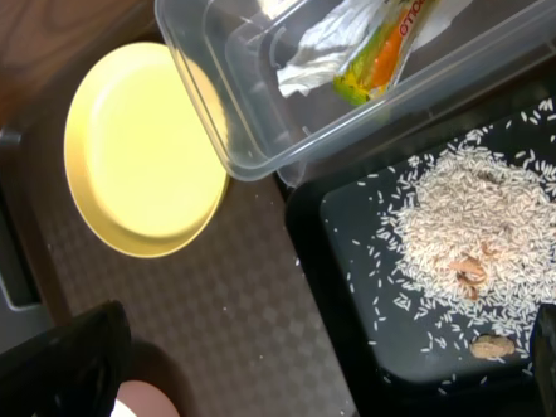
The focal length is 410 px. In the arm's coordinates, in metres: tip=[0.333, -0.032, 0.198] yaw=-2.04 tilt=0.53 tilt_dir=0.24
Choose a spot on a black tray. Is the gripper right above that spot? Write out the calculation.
Black tray: pixel (332, 200)
Going straight down, the gripper lands at: (430, 229)
Gap right in the image ≈ -0.073 m
Gap up in the image ≈ 0.018 m
Image right, in the arm's axes = (cos(yaw), sin(yaw)) = (cos(-2.04), sin(-2.04)) = (-0.452, -0.892)
Image up, in the arm's axes = (-sin(yaw), cos(yaw)) = (0.892, -0.452)
Move = gap right × image right + gap up × image up = -0.073 × (-0.452, -0.892) + 0.018 × (0.892, -0.452) = (0.049, 0.057) m
Goal = tip + move = (0.333, -0.032) + (0.049, 0.057) = (0.382, 0.025) m
Distance to move = √(0.049² + 0.057²) = 0.075 m
Lined up (within 0.02 m)? 0.075 ≥ 0.02, so no
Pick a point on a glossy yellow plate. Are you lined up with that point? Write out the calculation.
Glossy yellow plate: pixel (145, 171)
Going straight down, the gripper lands at: (430, 229)
Gap right in the image ≈ -0.255 m
Gap up in the image ≈ 0.040 m
Image right, in the arm's axes = (cos(yaw), sin(yaw)) = (cos(-2.04), sin(-2.04)) = (-0.452, -0.892)
Image up, in the arm's axes = (-sin(yaw), cos(yaw)) = (0.892, -0.452)
Move = gap right × image right + gap up × image up = -0.255 × (-0.452, -0.892) + 0.040 × (0.892, -0.452) = (0.151, 0.209) m
Goal = tip + move = (0.333, -0.032) + (0.151, 0.209) = (0.484, 0.177) m
Distance to move = √(0.151² + 0.209²) = 0.258 m
Lined up (within 0.02 m)? 0.258 ≥ 0.02, so no
